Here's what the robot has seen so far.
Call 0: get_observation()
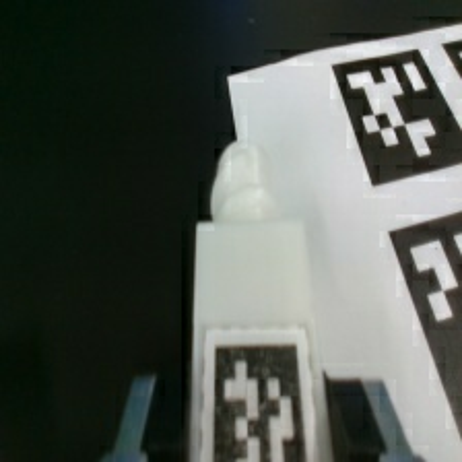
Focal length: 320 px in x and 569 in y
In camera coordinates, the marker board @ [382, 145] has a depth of 14.9 centimeters.
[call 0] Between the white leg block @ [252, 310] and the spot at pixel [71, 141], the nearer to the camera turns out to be the white leg block @ [252, 310].
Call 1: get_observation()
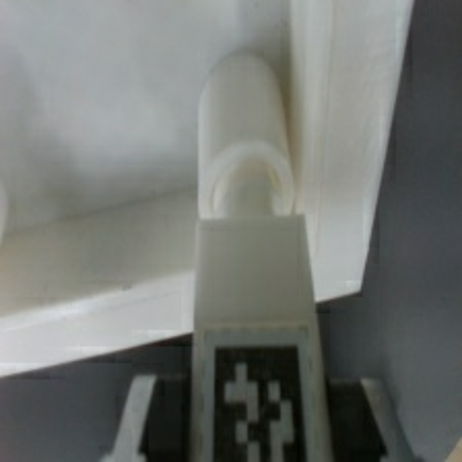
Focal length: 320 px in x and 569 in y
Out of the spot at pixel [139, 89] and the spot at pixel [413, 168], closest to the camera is the spot at pixel [139, 89].
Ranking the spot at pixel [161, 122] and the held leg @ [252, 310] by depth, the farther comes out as the spot at pixel [161, 122].
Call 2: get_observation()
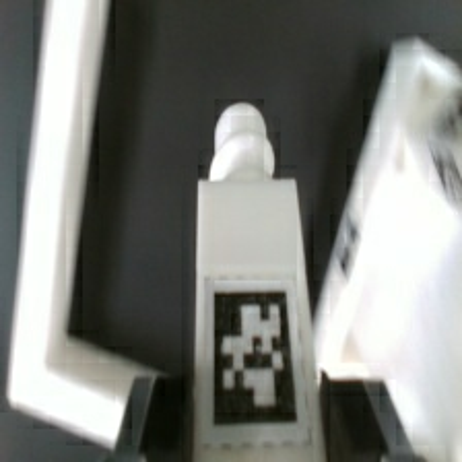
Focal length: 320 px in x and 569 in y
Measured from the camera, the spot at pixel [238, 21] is 21.8 centimeters away.
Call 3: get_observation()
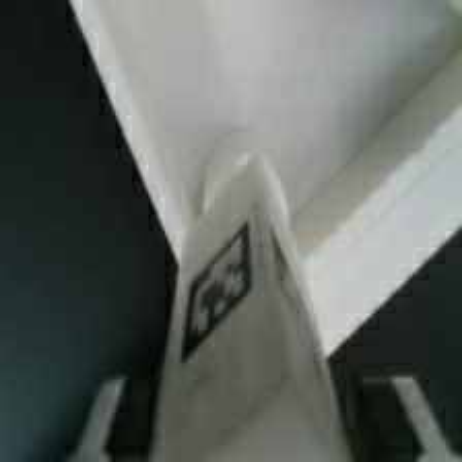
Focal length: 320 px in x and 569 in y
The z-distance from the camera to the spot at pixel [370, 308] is 13.1 centimeters.
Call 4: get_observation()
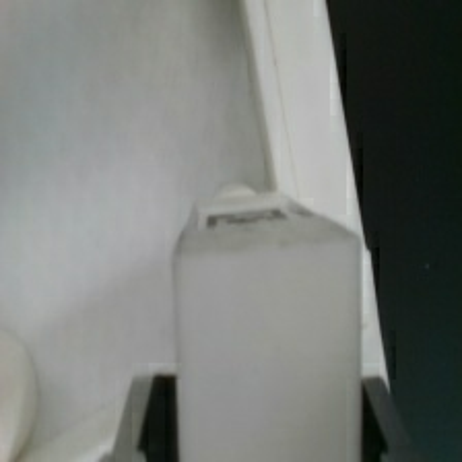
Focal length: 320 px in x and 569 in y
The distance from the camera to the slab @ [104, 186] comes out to 14.3 centimeters.
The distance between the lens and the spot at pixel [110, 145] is 14.2 centimeters.
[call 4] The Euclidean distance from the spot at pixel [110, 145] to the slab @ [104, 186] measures 1.1 centimeters.
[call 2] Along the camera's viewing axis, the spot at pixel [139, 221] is 23.4 centimeters out.
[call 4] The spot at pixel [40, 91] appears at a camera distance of 14.0 centimeters.
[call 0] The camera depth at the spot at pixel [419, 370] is 10.9 centimeters.
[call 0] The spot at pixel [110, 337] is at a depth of 11.4 centimeters.
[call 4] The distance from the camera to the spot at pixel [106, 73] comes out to 14.0 centimeters.
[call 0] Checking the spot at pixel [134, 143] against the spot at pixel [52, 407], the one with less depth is the spot at pixel [52, 407].
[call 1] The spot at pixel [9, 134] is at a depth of 12.4 centimeters.
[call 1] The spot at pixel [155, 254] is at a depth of 13.7 centimeters.
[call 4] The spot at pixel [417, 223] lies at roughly 14.8 centimeters from the camera.
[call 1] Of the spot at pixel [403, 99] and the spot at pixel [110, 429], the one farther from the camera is the spot at pixel [110, 429].
